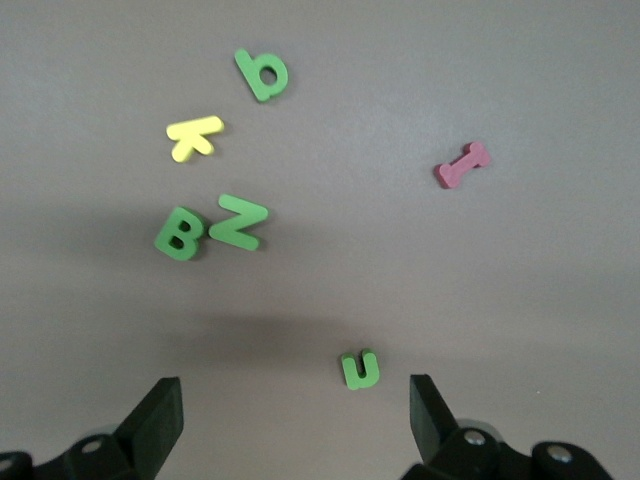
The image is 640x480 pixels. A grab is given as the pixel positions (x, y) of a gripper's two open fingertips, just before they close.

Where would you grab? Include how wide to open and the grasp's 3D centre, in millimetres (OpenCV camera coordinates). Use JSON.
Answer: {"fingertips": [[228, 263], [251, 178]], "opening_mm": 57, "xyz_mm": [-52, -13, 246]}

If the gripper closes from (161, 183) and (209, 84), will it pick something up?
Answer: Yes

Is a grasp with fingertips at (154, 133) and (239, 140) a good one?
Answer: Yes

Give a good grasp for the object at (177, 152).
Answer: [[189, 103], [209, 173]]

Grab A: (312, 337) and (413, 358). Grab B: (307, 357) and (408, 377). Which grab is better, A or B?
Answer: B

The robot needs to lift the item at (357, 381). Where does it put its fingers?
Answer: [[328, 375], [392, 358]]

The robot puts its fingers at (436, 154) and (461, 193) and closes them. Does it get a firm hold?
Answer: Yes

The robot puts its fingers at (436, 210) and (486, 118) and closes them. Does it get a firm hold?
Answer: Yes

